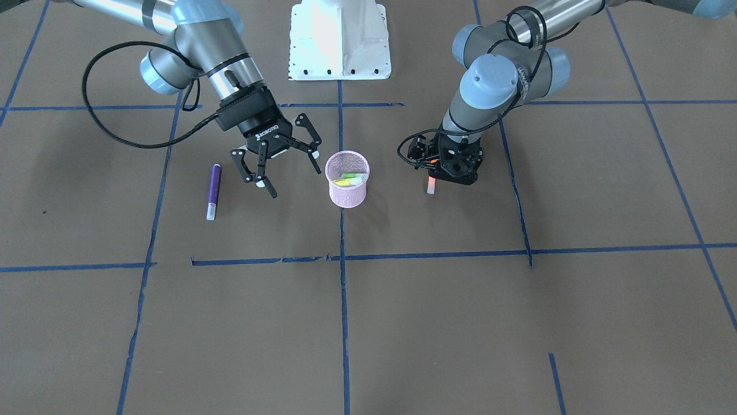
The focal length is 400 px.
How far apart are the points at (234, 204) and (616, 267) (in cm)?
83.8
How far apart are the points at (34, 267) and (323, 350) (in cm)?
60.9
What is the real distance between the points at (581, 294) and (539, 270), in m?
0.09
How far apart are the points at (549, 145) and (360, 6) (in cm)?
56.5
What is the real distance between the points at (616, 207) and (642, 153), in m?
0.17
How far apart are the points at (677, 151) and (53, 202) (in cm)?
145.3
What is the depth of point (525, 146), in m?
0.97
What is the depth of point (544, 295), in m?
0.82
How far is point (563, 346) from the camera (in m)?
0.78
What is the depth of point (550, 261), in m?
0.85
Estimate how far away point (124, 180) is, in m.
0.89
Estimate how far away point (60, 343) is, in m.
0.75
